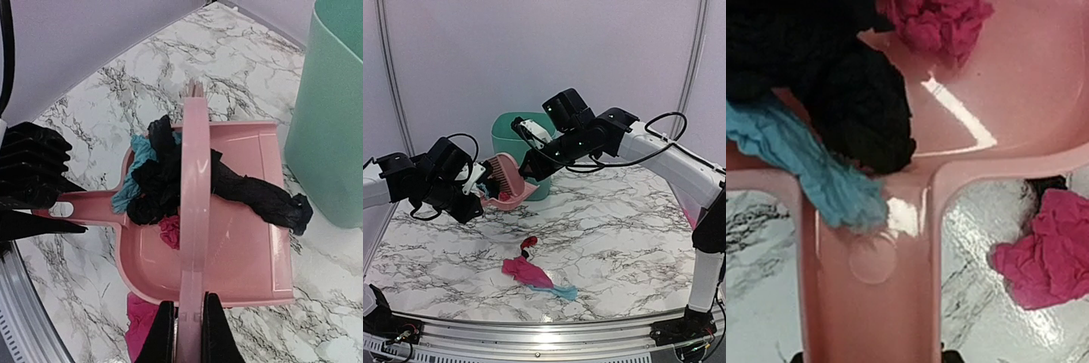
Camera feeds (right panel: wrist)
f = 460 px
<question>Which is the far one, the point at [1044, 300] or the pink dustpan seen at [1069, 74]?</question>
<answer>Checking the point at [1044, 300] against the pink dustpan seen at [1069, 74], the farther from the camera turns out to be the point at [1044, 300].</answer>
<question>Which is the far one, the point at [1031, 112] or the point at [790, 155]?</question>
<answer>Checking the point at [1031, 112] against the point at [790, 155], the farther from the camera turns out to be the point at [1031, 112].</answer>
<question>Which is the far one, the point at [982, 330] or the point at [763, 133]?</question>
<answer>Checking the point at [982, 330] against the point at [763, 133], the farther from the camera turns out to be the point at [982, 330].</answer>
<question>Which is the far one, the point at [948, 308] or the point at [969, 110]?</question>
<answer>Checking the point at [948, 308] against the point at [969, 110], the farther from the camera turns out to be the point at [948, 308].</answer>
<question>Tell me the distance between the pink dustpan seen at [1069, 74] and the point at [763, 133].</question>
<answer>distance from the pink dustpan seen at [1069, 74] to the point at [763, 133] is roughly 8.0 cm</answer>
